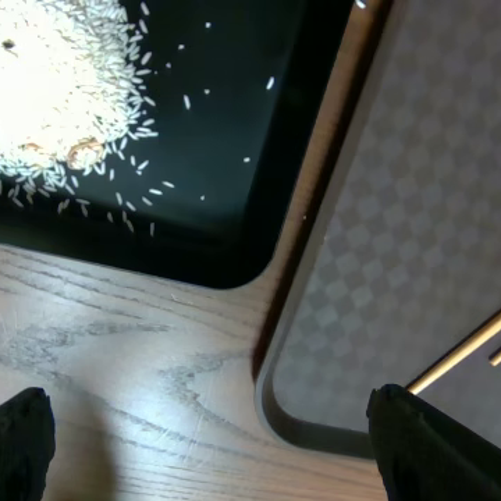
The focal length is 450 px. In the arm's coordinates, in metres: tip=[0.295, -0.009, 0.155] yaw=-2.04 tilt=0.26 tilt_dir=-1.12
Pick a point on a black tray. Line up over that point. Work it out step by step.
Black tray: at (267, 39)
Going straight down, the gripper lands at: (160, 239)
Offset right in the image ≈ 0.055 m
Offset up in the image ≈ 0.104 m
Image right, in the arm's axes = (cos(yaw), sin(yaw)) = (cos(-2.04), sin(-2.04)) = (-0.452, -0.892)
Image up, in the arm's axes = (-sin(yaw), cos(yaw)) = (0.892, -0.452)
Move = offset right × image right + offset up × image up = 0.055 × (-0.452, -0.892) + 0.104 × (0.892, -0.452) = (0.068, -0.096) m
Goal = tip + move = (0.295, -0.009) + (0.068, -0.096) = (0.363, -0.105) m
Length of the move = √(0.068² + (-0.096)²) = 0.118 m
Lined up before moving (within 0.02 m)? 0.118 ≥ 0.02, so no
